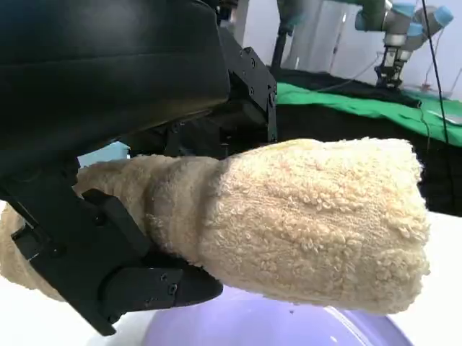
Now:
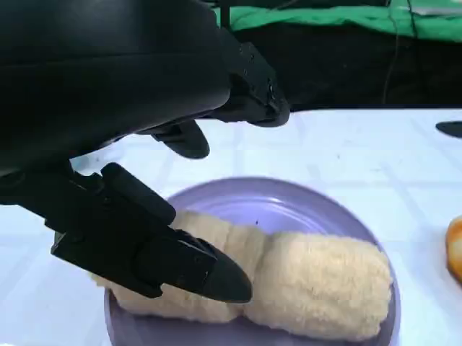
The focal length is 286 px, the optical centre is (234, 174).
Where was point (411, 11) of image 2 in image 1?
[443, 118]
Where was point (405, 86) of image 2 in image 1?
[431, 186]
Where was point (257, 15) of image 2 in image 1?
[299, 94]
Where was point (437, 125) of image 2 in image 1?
out of view
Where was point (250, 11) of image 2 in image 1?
[293, 90]
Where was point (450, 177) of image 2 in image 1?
out of view
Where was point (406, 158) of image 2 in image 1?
[441, 268]
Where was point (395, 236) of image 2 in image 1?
out of view
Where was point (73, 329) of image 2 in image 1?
out of view
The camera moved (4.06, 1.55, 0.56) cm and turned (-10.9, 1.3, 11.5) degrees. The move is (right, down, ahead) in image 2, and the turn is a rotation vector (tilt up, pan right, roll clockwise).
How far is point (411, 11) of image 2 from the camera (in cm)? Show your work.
In image 1: (443, 118)
Lens distortion: small
Without the rotation = (443, 118) rotated by (10.9, -1.3, -11.5) degrees = (426, 17)
Parallax in x = 426 - 411 = 15 px
Pixels from centre = 426 - 234 = 192 px
Depth = (focal length * move right - pixels from centre * move ahead) / parallax = (286 * 4.06 - 192 * 0.56) / 15 = (1161.16 - 107.52) / 15 = 1053.64 / 15 = 70.2 cm
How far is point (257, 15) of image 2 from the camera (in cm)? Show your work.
In image 1: (299, 94)
Lens distortion: small
Without the rotation = (299, 94) rotated by (10.9, -1.3, -11.5) degrees = (273, 20)
Parallax in x = 273 - 257 = 16 px
Pixels from centre = 273 - 234 = 39 px
Depth = (focal length * move right - pixels from centre * move ahead) / parallax = (286 * 4.06 - 39 * 0.56) / 16 = (1161.16 - 21.84) / 16 = 1139.32 / 16 = 71.2 cm
